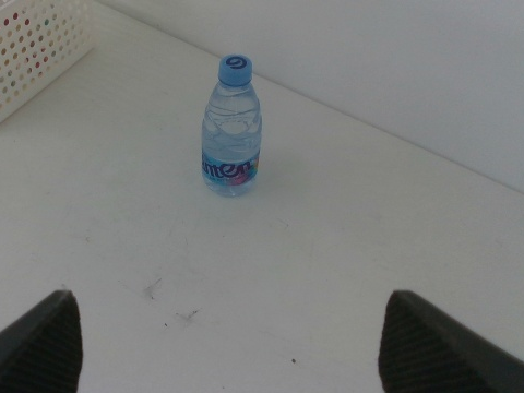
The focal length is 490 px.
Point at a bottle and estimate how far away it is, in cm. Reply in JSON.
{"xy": [230, 134], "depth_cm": 49.5}
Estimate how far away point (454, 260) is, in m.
0.519
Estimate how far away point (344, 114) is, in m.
0.670
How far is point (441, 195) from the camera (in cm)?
57.8
